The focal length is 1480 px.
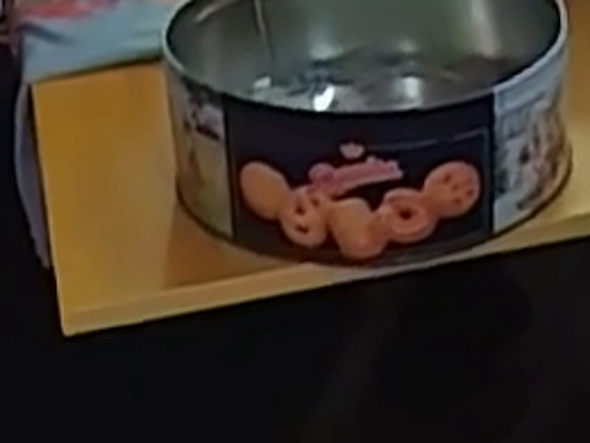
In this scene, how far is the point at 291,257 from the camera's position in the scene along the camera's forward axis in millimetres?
654

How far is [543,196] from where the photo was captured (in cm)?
68.1

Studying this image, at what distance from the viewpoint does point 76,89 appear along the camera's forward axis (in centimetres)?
87.2

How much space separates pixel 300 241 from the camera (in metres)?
0.65

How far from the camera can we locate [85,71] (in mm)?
883

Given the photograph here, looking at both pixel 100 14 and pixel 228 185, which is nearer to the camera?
pixel 228 185

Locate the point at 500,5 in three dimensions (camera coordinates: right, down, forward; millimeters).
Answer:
(106, -111, 759)

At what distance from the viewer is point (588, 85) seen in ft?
2.76

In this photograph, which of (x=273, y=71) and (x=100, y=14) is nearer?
(x=273, y=71)

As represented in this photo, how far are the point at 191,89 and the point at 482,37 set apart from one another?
19.6 centimetres

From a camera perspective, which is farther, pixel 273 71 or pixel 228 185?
pixel 273 71

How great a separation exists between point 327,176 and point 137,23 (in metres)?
0.32

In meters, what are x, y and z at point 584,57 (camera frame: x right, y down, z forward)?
(0.170, -0.096, 0.862)

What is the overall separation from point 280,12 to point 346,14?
0.120 feet

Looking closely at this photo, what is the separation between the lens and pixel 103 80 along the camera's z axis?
872mm

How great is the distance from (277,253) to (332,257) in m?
0.03

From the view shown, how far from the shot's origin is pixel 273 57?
2.751 ft

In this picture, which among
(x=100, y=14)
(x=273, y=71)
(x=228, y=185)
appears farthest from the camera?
(x=100, y=14)

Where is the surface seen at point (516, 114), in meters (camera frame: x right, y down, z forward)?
(0.095, -0.046, 0.634)

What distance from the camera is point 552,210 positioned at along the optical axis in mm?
679

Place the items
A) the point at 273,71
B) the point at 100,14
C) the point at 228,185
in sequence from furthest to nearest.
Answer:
1. the point at 100,14
2. the point at 273,71
3. the point at 228,185

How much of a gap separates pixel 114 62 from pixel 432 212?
312 mm

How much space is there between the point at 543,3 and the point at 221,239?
0.690 ft
